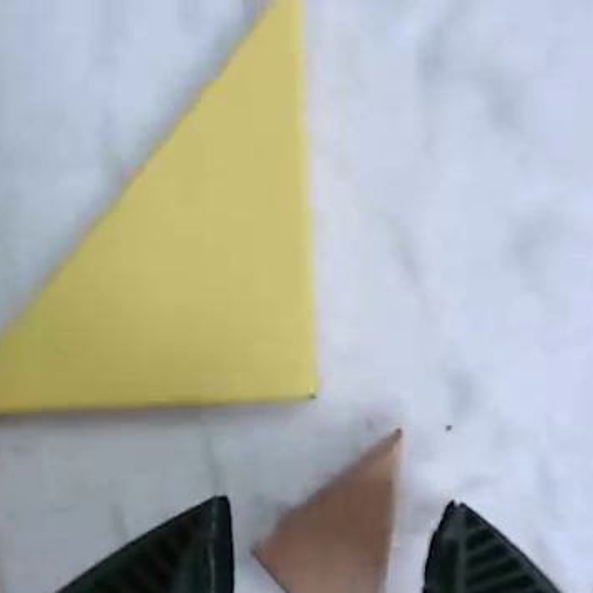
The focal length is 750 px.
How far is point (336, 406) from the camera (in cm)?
13.7
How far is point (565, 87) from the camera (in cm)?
12.3
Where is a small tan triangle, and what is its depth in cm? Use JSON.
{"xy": [341, 555], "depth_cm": 13.3}
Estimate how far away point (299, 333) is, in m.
0.131
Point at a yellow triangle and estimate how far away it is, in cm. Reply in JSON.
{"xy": [196, 281], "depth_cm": 13.2}
